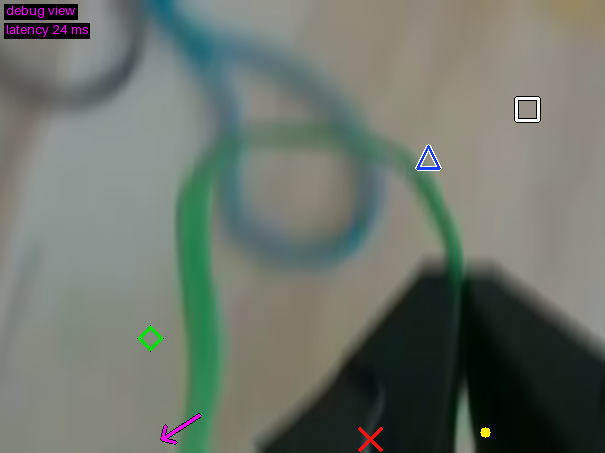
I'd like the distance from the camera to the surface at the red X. 6.2 cm
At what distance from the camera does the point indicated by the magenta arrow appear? 15.0 cm
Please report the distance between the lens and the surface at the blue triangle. 16.8 cm
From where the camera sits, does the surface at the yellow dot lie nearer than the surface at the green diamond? yes
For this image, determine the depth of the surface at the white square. 17.4 cm
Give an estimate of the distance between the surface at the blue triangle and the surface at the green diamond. 6.7 cm
